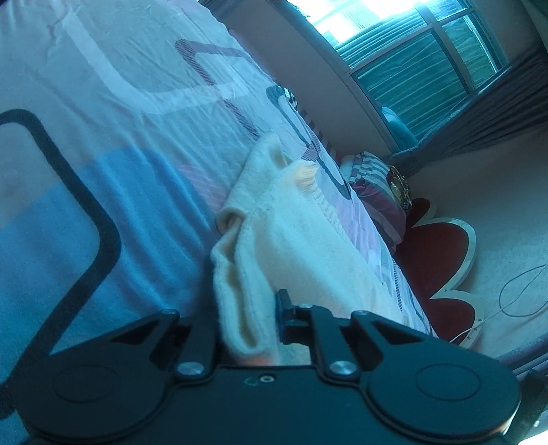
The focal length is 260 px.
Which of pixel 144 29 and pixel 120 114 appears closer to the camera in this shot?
pixel 120 114

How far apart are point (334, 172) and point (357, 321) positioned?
0.415 m

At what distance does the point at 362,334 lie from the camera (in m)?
0.080

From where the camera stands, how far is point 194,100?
0.712ft

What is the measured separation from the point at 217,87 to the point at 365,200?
1.258 m

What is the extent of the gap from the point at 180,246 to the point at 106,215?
45 millimetres

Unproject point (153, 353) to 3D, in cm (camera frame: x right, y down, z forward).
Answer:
(-3.5, 3.8, 6.2)

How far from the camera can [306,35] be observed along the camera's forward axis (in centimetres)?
152.6

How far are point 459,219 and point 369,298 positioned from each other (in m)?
1.753

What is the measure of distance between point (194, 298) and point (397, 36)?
7.748 ft

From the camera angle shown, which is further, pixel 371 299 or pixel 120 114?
pixel 371 299

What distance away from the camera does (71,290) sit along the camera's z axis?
77 mm

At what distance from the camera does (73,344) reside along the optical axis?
0.220 feet

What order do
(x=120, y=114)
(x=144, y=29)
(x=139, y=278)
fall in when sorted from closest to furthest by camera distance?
(x=139, y=278) < (x=120, y=114) < (x=144, y=29)

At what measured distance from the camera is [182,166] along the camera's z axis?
16.3 cm

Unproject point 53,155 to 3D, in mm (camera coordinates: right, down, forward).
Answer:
(-107, -34, 89)

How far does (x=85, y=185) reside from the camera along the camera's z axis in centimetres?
10.0

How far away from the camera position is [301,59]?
5.325 ft

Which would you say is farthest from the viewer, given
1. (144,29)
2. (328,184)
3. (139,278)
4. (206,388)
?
(328,184)

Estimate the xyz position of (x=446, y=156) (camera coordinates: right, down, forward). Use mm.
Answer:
(1384, -542, 1699)

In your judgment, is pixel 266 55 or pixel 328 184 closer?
pixel 328 184

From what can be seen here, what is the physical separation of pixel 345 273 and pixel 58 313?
237 millimetres

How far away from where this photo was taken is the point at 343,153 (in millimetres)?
1931
